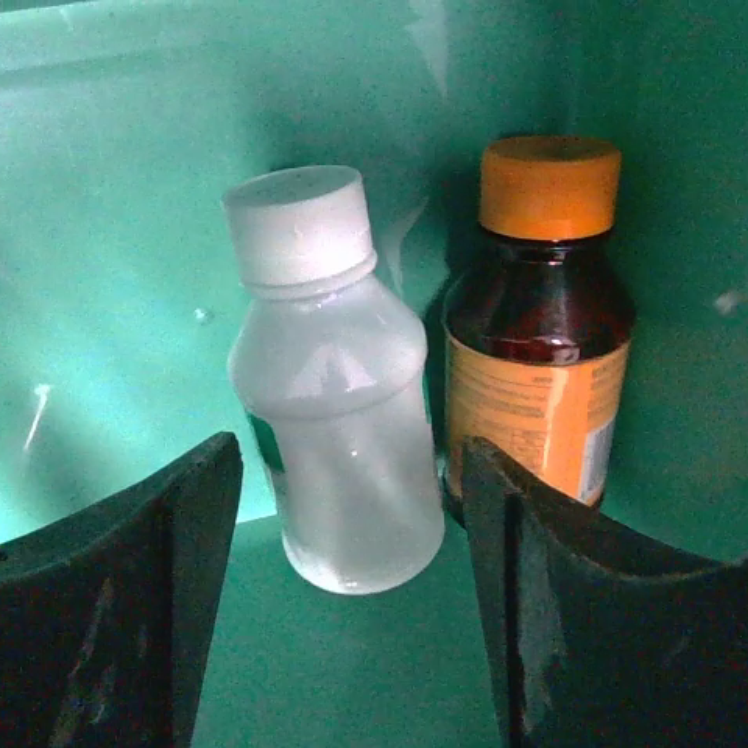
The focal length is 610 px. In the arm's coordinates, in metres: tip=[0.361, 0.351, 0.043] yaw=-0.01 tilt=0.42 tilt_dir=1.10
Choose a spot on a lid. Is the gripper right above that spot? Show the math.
Lid: pixel (547, 186)
Where the gripper would land: (362, 438)
Gap right in the picture ~ 0.036 m
Gap up in the picture ~ 0.060 m
Picture right, in the arm's axes = (cos(yaw), sin(yaw)) = (cos(-0.01), sin(-0.01)) = (1.000, -0.010)
Picture up, in the arm's axes = (-sin(yaw), cos(yaw)) = (0.010, 1.000)
Move = gap right * picture right + gap up * picture up = 0.036 * (1.000, -0.010) + 0.060 * (0.010, 1.000) = (0.037, 0.060) m
Goal = tip + move = (0.361, 0.351) + (0.037, 0.060) = (0.398, 0.411) m
Distance to move = sqrt(0.037**2 + 0.060**2) = 0.070 m
Lined up (within 0.02 m)? 0.070 >= 0.02, so no
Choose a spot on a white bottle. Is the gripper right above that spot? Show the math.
White bottle: pixel (326, 359)
Where the gripper would land: (362, 438)
Gap right in the picture ~ -0.009 m
Gap up in the picture ~ 0.030 m
Picture right, in the arm's axes = (cos(yaw), sin(yaw)) = (cos(-0.01), sin(-0.01)) = (1.000, -0.010)
Picture up, in the arm's axes = (-sin(yaw), cos(yaw)) = (0.010, 1.000)
Move = gap right * picture right + gap up * picture up = -0.009 * (1.000, -0.010) + 0.030 * (0.010, 1.000) = (-0.009, 0.030) m
Goal = tip + move = (0.361, 0.351) + (-0.009, 0.030) = (0.352, 0.381) m
Distance to move = sqrt((-0.009)**2 + 0.030**2) = 0.031 m
Lined up (within 0.02 m)? 0.031 >= 0.02, so no
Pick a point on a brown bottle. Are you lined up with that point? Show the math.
Brown bottle: pixel (538, 320)
Where the gripper would land: (362, 438)
Gap right in the picture ~ 0.037 m
Gap up in the picture ~ 0.033 m
Picture right, in the arm's axes = (cos(yaw), sin(yaw)) = (cos(-0.01), sin(-0.01)) = (1.000, -0.010)
Picture up, in the arm's axes = (-sin(yaw), cos(yaw)) = (0.010, 1.000)
Move = gap right * picture right + gap up * picture up = 0.037 * (1.000, -0.010) + 0.033 * (0.010, 1.000) = (0.037, 0.033) m
Goal = tip + move = (0.361, 0.351) + (0.037, 0.033) = (0.398, 0.384) m
Distance to move = sqrt(0.037**2 + 0.033**2) = 0.050 m
Lined up (within 0.02 m)? 0.050 >= 0.02, so no
